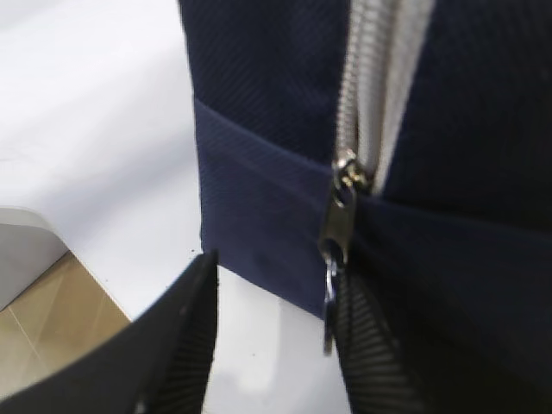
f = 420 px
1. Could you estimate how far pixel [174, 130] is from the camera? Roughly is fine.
roughly 293 mm
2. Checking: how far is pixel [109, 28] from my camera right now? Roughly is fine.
roughly 437 mm
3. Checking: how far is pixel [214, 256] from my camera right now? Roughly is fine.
roughly 114 mm
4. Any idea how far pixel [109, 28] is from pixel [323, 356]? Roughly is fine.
roughly 398 mm
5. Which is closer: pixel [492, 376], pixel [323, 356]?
pixel [492, 376]
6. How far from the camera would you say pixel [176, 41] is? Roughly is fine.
roughly 390 mm
